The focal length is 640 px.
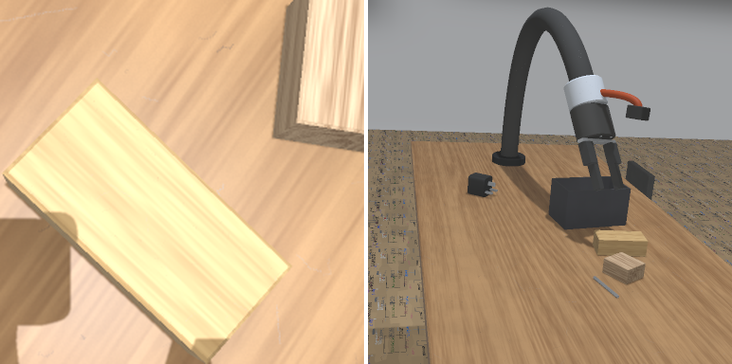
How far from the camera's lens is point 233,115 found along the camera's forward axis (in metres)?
0.25

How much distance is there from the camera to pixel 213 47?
251mm

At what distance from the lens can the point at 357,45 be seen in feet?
0.76

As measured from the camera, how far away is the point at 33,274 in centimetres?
22.5
